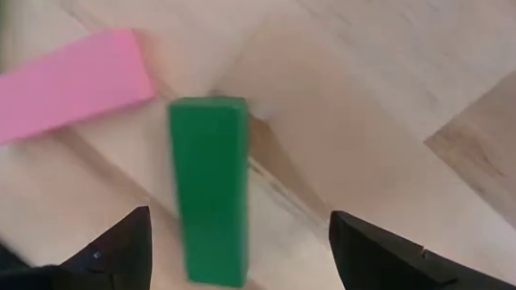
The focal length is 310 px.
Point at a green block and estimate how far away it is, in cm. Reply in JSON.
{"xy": [209, 189], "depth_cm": 11.2}
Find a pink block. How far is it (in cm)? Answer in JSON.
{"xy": [59, 84], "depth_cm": 11.0}
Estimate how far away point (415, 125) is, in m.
0.100
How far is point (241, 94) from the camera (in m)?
0.110
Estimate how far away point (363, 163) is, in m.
0.109
